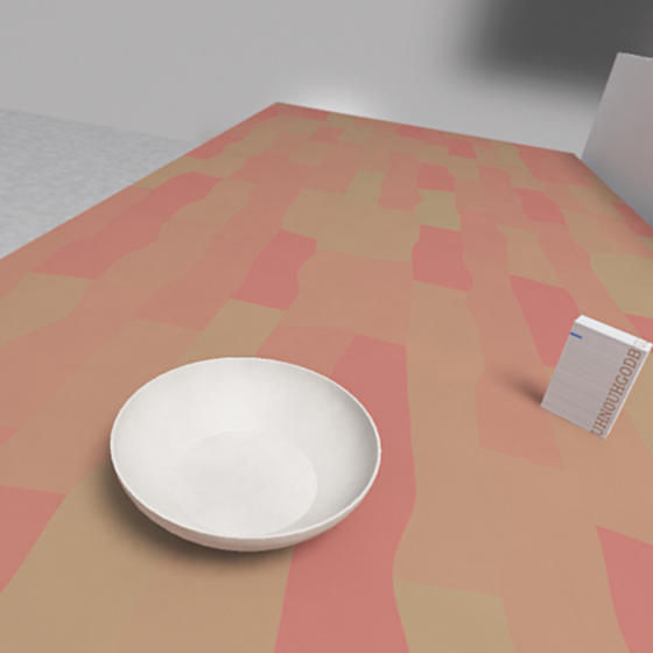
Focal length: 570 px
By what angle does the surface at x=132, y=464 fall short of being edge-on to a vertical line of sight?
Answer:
42°
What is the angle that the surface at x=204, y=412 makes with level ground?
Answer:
39°
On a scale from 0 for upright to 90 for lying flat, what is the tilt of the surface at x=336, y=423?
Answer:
41°
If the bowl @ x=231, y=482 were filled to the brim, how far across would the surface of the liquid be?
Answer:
14.5 centimeters
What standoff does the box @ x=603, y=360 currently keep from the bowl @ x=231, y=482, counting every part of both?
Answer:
16.9 centimeters
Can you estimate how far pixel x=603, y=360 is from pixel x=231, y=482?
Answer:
27.0 centimeters
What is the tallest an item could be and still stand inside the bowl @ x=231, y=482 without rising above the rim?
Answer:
3.6 centimeters
